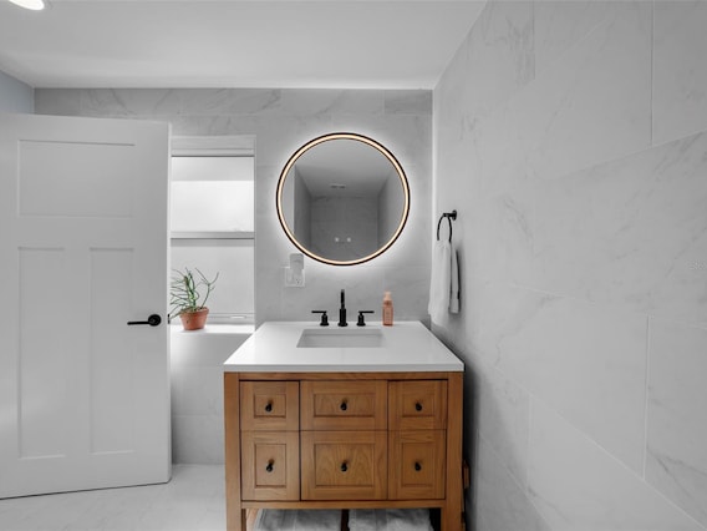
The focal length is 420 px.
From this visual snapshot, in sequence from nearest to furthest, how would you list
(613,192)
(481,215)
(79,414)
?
1. (613,192)
2. (481,215)
3. (79,414)

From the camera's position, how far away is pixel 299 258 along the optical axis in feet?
7.79

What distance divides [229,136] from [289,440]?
1688 mm

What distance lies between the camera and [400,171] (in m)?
2.42

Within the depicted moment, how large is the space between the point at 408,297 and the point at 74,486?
2.06 meters

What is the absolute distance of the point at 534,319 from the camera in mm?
1235

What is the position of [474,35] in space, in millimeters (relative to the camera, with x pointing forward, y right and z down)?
(1685, 482, -917)

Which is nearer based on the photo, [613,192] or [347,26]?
[613,192]

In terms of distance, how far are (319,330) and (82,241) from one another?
4.32ft

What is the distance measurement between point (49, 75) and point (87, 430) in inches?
74.7

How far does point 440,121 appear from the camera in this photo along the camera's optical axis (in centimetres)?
223

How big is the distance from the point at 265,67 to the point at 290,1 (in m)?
0.60

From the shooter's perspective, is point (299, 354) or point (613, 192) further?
point (299, 354)

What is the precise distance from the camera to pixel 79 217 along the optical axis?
6.89 ft

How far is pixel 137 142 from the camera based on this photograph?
216cm

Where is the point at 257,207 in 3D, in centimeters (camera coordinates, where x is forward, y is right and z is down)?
(239, -56, -34)

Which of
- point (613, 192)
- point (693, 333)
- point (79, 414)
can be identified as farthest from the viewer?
point (79, 414)

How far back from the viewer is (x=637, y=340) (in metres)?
0.83

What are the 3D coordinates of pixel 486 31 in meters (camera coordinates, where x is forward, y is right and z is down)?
(1.57, 0.49, -0.87)

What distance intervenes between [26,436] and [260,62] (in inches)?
88.5

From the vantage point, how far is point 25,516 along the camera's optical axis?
1920 mm

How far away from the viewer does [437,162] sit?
230 centimetres

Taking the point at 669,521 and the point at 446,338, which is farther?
the point at 446,338
